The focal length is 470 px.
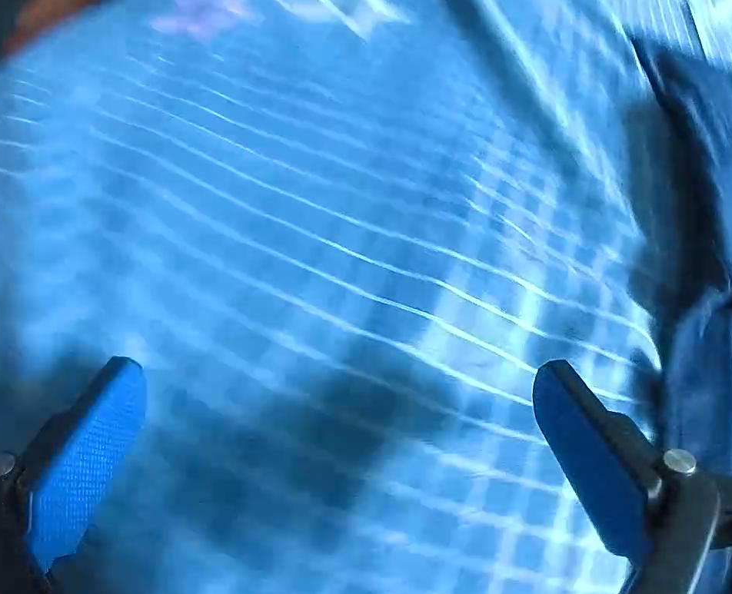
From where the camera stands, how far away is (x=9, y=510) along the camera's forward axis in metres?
0.054

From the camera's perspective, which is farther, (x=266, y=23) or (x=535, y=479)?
(x=266, y=23)

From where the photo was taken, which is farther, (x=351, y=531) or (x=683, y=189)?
(x=683, y=189)

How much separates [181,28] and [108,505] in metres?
0.249

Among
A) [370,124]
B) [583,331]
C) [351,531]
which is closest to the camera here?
[351,531]

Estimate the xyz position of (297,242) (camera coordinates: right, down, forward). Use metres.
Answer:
(-0.023, -0.018, 0.155)

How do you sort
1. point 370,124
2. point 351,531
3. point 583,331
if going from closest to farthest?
point 351,531 < point 583,331 < point 370,124

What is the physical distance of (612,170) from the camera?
18.6cm

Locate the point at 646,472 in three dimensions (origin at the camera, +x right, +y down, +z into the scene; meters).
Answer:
(0.049, 0.033, 0.069)

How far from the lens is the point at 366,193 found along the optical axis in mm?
168

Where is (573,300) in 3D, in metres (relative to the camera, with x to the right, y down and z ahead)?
(0.071, 0.003, 0.151)

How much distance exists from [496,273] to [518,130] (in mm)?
79

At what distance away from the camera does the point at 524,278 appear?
0.153 meters

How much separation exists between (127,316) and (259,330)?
0.043 m

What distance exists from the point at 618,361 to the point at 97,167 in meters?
0.209

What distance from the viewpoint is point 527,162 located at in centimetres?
18.2

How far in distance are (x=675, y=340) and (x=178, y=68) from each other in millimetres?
252

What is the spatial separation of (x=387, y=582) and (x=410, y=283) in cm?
8.9

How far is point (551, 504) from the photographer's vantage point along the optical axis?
0.379 ft

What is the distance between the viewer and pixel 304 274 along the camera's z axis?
0.489 feet

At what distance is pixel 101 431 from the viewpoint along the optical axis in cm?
8.7

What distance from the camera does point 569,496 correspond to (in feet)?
0.383

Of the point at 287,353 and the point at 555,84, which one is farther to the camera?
the point at 555,84
